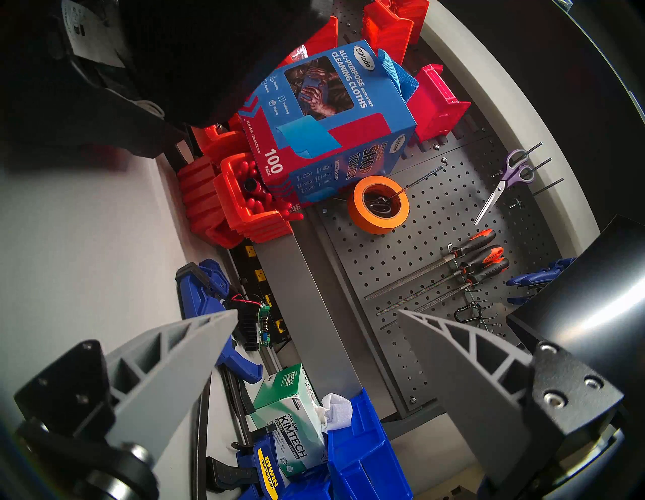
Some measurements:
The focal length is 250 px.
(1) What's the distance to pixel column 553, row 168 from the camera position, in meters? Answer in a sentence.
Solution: The camera is separated from pixel column 553, row 168 by 0.650 m.
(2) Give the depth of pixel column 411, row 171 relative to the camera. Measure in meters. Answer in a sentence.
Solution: Pixel column 411, row 171 lies at roughly 0.532 m from the camera.
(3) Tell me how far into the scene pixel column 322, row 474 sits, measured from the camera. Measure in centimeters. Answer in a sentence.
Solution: Looking through the camera, pixel column 322, row 474 is about 27.8 cm away.
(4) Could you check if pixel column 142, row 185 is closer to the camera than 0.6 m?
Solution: Yes.
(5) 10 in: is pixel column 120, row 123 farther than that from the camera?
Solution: No.
